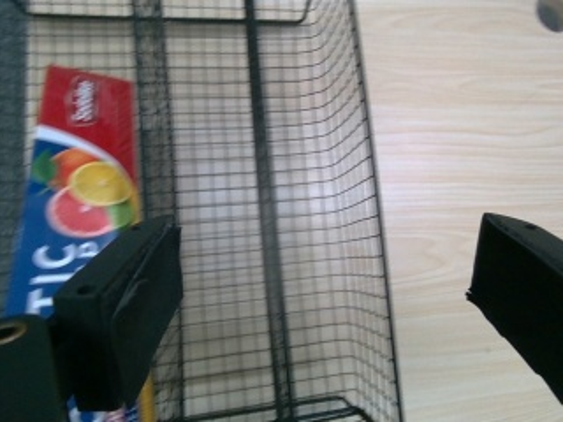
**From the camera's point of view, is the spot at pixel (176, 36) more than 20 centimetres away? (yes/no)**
Yes

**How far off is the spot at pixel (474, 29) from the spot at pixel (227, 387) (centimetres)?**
Around 44.1 centimetres

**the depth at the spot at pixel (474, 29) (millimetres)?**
Around 411 millimetres

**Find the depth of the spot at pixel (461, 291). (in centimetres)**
Around 36.6 centimetres

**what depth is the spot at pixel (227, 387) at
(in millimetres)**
Around 323 millimetres

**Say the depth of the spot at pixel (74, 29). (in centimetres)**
Around 34.0 centimetres

